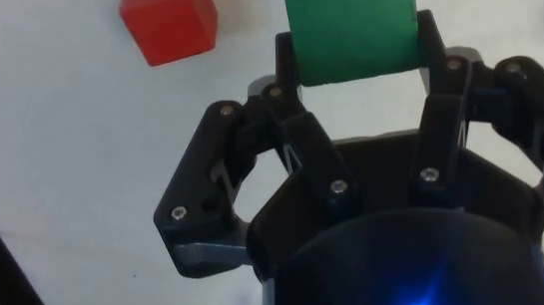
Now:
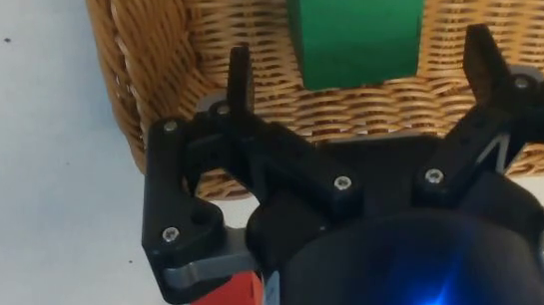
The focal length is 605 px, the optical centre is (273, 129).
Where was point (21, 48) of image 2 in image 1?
out of view
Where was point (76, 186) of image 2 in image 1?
out of view
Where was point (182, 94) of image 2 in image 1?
out of view
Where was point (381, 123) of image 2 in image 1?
out of view
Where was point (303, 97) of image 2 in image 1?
out of view
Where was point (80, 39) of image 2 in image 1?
out of view
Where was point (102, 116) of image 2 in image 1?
out of view
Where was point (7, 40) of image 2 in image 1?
out of view
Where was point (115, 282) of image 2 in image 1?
out of view
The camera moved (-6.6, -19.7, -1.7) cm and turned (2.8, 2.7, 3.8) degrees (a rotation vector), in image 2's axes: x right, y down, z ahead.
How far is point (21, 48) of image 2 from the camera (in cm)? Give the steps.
Match in image 1: out of view, so can't triangulate
Estimated depth ~ 31.0 cm
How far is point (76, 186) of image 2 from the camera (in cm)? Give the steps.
Match in image 1: out of view, so can't triangulate
Estimated depth ~ 37.6 cm
